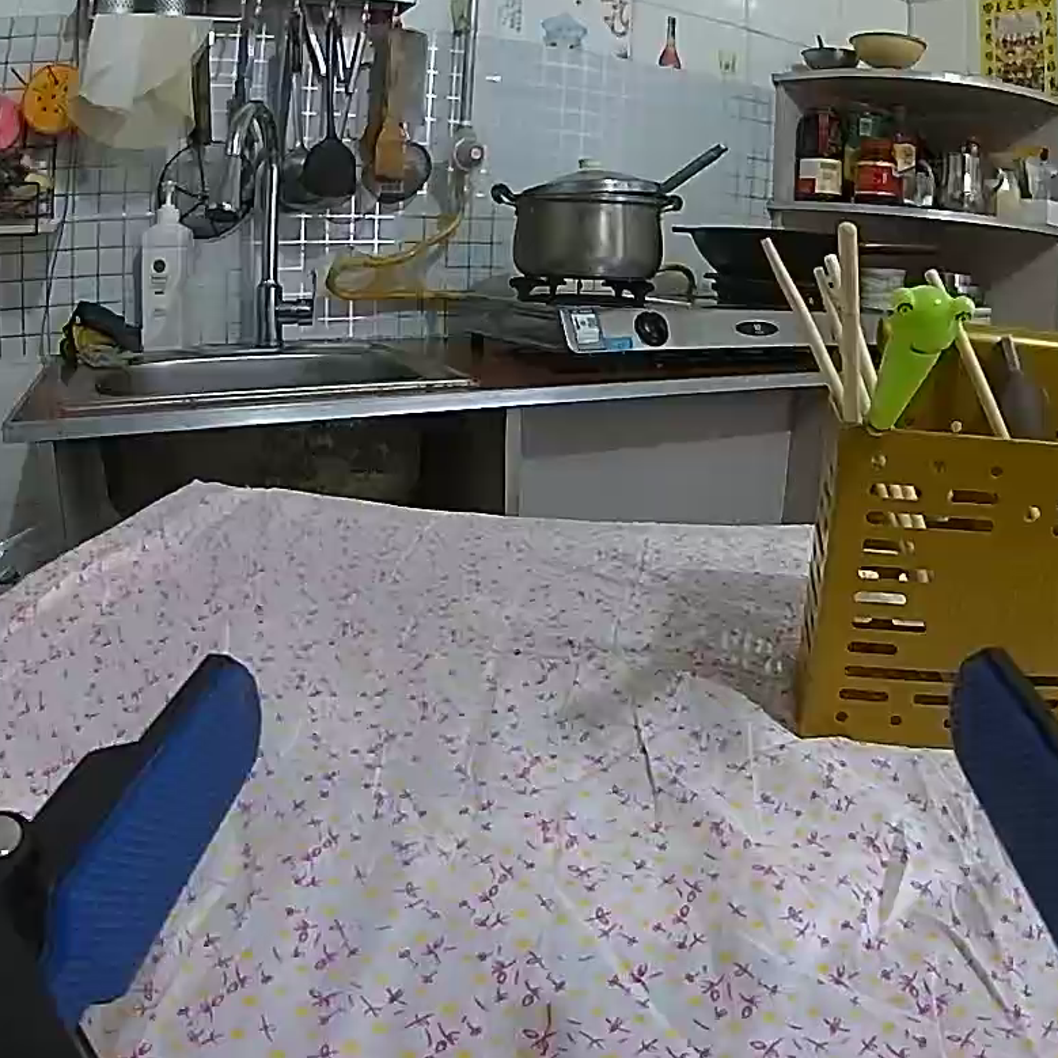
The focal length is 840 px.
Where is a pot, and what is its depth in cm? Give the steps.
Position in the image: (596, 220)
Opposite edges: (609, 171), (626, 283)
Span in pixels = sqrt((626 - 609)**2 + (283 - 171)**2) = 113 px
Actual span ~ 18.0 cm
Depth = focal length * actual span / span in pixels = 840 * 18.0 / 113 = 133.8 cm
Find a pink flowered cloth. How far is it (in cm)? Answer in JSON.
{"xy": [543, 967], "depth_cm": 19.4}
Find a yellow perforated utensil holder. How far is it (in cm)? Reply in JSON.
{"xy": [1049, 550], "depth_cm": 28.7}
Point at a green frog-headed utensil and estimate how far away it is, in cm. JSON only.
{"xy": [928, 318], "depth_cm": 21.4}
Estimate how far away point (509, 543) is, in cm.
52.1
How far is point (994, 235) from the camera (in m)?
1.97
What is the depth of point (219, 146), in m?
1.26
